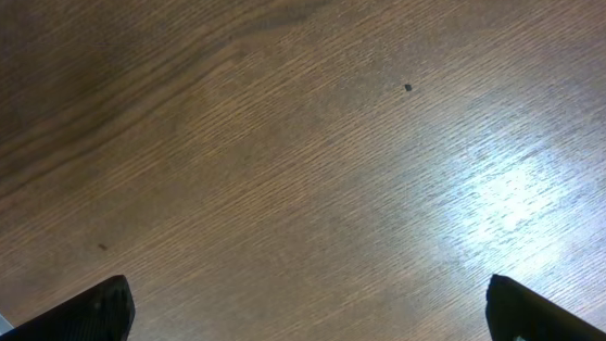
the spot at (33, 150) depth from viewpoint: 21.5 cm.
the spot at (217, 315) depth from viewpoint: 24.5 cm.
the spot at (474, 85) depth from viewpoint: 22.5 cm.
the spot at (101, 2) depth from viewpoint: 20.2 cm.
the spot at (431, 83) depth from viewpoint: 22.3 cm.
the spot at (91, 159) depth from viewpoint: 21.8 cm.
